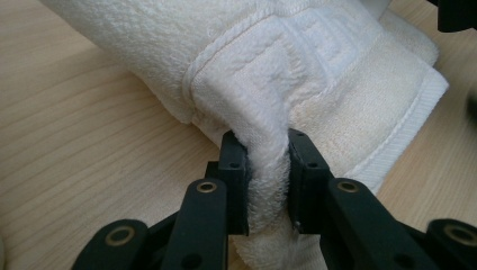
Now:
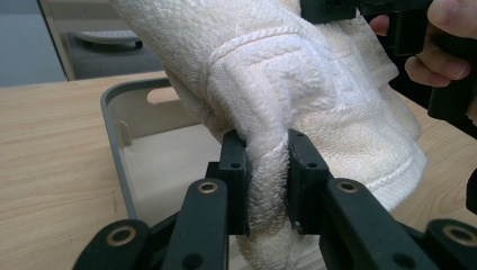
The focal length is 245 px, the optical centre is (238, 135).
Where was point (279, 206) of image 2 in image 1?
moved
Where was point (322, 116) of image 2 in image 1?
moved
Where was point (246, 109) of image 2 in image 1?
moved
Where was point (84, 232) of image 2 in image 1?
out of view
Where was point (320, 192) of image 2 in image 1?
on the gripper
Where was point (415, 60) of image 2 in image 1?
out of view
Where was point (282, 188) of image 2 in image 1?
moved
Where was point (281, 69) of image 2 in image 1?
moved
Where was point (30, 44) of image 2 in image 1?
out of view
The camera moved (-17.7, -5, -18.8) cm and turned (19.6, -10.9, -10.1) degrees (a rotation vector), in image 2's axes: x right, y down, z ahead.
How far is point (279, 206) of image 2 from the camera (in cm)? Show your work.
In image 1: it moved, so can't triangulate
Depth ≈ 9.0 cm
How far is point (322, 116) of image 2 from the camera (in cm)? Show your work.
In image 1: it moved, so can't triangulate
Depth ≈ 11.9 cm
